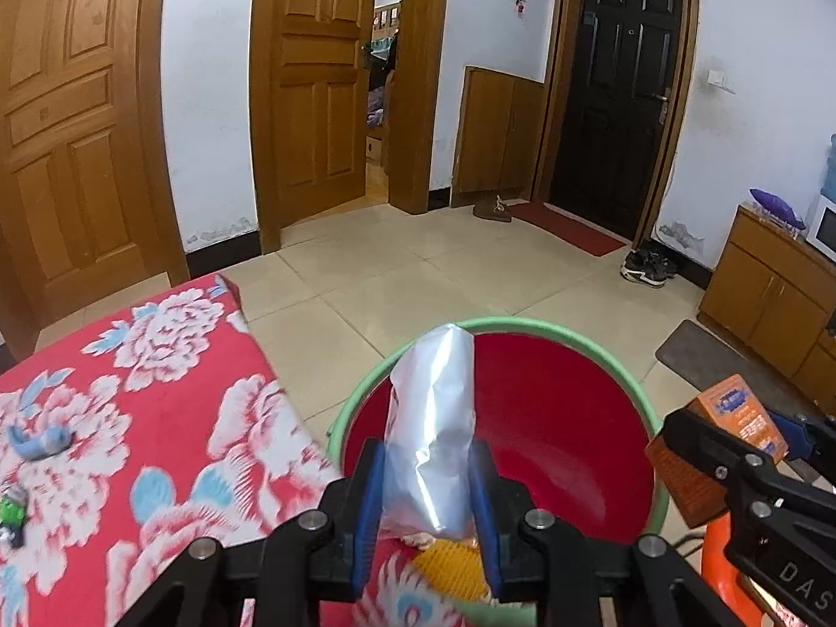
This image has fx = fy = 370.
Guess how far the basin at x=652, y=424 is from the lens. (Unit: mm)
238 mm
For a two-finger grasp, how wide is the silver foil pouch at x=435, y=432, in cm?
2.7 cm
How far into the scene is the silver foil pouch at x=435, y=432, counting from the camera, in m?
0.106 m
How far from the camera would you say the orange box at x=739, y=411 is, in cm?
11.6 cm
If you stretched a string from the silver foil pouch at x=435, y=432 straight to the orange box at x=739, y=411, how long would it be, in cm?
12.9 cm
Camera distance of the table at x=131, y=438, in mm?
182 mm
